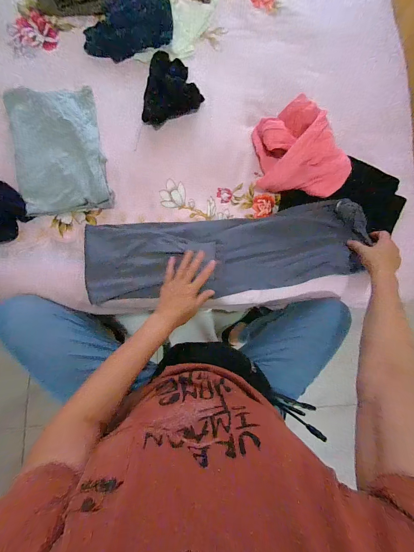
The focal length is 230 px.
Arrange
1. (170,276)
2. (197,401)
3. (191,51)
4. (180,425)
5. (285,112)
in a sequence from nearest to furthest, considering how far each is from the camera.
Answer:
(180,425) < (197,401) < (170,276) < (285,112) < (191,51)

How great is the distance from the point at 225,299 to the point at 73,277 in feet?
1.291

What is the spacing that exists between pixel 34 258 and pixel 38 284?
2.69 inches

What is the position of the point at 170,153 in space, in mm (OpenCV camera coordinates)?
(-96, -327, 621)

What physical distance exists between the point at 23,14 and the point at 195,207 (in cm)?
69.5

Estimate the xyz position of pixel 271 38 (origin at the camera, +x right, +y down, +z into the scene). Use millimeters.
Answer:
(193, -719, 706)

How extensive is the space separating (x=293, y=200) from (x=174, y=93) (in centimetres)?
43.2

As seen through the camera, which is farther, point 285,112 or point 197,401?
point 285,112

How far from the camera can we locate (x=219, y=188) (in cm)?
62.0

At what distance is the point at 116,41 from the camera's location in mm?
645

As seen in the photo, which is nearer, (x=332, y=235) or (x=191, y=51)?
(x=332, y=235)

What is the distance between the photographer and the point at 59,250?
0.571m

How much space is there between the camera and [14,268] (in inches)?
21.35

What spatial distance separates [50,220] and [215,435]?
587 mm

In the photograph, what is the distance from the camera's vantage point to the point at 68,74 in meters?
0.639

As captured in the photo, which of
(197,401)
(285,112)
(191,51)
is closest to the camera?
(197,401)

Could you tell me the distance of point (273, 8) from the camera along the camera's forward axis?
716 millimetres

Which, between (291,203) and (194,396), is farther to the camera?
(291,203)

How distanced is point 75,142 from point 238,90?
47.6cm

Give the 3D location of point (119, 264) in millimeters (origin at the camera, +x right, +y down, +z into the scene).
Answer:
(-211, -28, 567)

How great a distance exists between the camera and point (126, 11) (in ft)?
2.075

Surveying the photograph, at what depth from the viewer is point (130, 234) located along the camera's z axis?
579 millimetres

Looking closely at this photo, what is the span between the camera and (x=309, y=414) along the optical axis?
2.126ft
